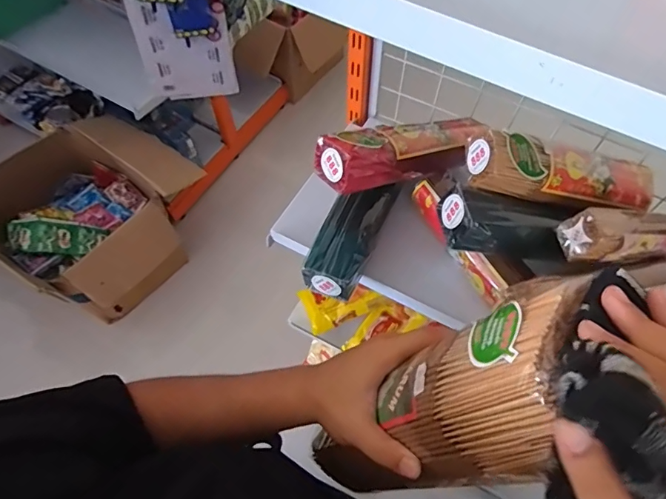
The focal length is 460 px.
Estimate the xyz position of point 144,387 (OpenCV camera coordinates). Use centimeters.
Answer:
(-16.6, 12.3, 42.4)

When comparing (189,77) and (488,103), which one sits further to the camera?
(189,77)

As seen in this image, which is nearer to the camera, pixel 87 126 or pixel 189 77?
pixel 189 77

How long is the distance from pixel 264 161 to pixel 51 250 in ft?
2.539

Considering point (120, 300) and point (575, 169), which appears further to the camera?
point (120, 300)

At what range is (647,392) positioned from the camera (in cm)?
14.8

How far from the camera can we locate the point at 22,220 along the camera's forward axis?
4.825ft

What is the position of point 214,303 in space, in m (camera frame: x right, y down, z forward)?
(-0.446, 0.207, 1.790)

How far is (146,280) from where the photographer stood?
143.2cm

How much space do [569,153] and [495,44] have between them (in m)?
0.327

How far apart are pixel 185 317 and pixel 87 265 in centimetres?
55.9

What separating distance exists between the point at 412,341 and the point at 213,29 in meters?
1.148

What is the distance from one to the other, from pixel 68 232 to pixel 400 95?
3.831ft

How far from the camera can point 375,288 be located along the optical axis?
61.8cm

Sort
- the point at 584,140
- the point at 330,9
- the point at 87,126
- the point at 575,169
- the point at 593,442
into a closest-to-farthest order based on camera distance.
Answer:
the point at 593,442 → the point at 330,9 → the point at 575,169 → the point at 584,140 → the point at 87,126

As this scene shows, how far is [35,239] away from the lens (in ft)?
4.666

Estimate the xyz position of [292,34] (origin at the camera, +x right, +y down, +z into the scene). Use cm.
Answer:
(-14.7, -80.4, 172.3)

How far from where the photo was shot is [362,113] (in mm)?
779

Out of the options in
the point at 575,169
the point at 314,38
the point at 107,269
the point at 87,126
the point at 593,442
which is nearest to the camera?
the point at 593,442

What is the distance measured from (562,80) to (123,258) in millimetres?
1305

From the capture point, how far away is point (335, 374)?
362 millimetres

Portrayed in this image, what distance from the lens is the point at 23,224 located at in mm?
1465

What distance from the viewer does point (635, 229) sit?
1.679 feet
